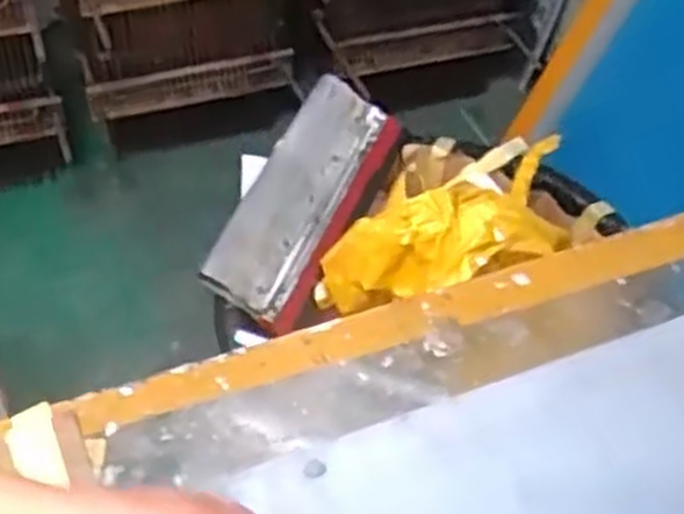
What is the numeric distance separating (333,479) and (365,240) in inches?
18.91

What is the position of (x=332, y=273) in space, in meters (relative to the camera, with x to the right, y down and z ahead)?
(-0.010, 0.019, 1.017)

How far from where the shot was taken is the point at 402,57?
1994mm

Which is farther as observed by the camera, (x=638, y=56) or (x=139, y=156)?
(x=139, y=156)

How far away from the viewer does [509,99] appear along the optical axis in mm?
2293

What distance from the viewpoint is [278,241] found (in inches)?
39.87

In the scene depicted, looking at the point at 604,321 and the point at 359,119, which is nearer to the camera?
the point at 604,321

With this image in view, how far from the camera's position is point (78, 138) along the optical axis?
192.8 cm

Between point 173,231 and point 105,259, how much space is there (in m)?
0.15

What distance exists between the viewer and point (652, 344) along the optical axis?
0.61 m

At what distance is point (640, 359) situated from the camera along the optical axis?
597 mm

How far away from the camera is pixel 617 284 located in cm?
63.3

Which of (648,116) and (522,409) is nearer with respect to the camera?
(522,409)

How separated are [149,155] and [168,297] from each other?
1.592 feet

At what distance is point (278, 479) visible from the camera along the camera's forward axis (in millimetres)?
520

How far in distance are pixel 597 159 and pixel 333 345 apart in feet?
4.26

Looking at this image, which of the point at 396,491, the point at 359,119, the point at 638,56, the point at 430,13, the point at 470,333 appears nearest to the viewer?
the point at 396,491

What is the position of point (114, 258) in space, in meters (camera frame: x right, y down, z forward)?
(-0.450, 0.003, 1.790)

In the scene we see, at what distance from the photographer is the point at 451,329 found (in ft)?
1.97

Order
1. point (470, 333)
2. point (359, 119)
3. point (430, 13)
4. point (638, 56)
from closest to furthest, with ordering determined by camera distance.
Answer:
point (470, 333)
point (359, 119)
point (638, 56)
point (430, 13)

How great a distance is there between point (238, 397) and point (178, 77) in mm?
1450

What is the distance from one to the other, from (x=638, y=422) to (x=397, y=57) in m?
1.51

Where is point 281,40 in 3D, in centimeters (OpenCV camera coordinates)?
(-12.6, -45.1, 190.1)
